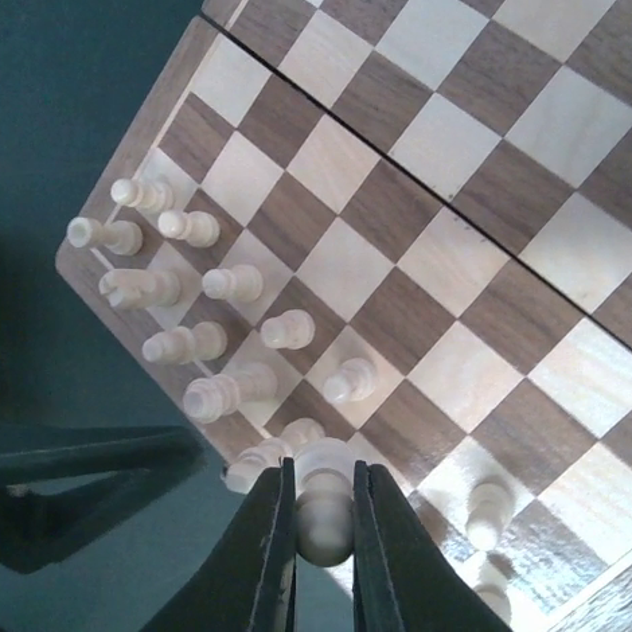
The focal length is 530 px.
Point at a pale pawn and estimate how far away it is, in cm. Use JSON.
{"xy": [120, 235], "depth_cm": 23.6}
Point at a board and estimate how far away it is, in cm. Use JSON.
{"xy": [506, 383], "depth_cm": 18.4}
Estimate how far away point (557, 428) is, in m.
0.178
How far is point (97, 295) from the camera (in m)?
0.258
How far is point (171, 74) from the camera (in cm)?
23.5
